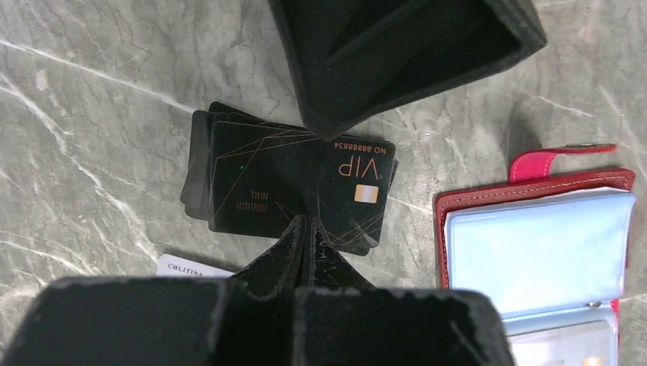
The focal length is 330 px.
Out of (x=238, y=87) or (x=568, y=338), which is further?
(x=568, y=338)

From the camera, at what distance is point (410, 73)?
0.303 feet

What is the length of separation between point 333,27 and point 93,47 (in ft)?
0.406

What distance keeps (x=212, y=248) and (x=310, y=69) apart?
0.376 ft

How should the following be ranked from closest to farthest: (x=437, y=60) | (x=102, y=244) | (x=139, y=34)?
(x=437, y=60), (x=139, y=34), (x=102, y=244)

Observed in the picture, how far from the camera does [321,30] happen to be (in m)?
0.089

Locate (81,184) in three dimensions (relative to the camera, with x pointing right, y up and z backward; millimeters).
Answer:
(-120, 0, -161)

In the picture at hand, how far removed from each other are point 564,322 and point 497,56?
0.612ft

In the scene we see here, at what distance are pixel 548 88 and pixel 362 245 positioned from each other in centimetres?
12.2

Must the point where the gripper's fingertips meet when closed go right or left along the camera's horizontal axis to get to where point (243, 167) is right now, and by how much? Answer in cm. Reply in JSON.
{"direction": "left", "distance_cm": 3.2}

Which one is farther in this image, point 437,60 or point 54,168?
point 54,168

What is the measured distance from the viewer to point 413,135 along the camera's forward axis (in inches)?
6.48

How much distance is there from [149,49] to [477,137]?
163mm

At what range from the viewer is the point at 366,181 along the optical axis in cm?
16.1

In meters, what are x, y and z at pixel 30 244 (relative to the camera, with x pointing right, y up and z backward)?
(-0.150, -0.030, -0.167)

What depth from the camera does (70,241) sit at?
0.168m

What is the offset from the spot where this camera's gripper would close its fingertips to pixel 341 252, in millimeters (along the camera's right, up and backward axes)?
(16, -19, -28)

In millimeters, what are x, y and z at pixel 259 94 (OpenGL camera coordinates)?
(-30, 43, -156)

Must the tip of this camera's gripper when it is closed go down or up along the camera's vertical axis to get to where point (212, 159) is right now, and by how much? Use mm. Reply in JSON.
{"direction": "up", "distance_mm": 29}

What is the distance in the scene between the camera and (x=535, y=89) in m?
0.163

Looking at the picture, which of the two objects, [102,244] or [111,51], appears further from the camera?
[102,244]

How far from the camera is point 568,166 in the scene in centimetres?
17.3

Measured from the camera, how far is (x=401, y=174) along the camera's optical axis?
0.169m

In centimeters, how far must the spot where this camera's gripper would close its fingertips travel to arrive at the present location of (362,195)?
3.1

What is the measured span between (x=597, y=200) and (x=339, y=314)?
0.193 m

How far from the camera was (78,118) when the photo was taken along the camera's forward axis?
0.154 metres

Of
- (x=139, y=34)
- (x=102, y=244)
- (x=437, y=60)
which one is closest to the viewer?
(x=437, y=60)
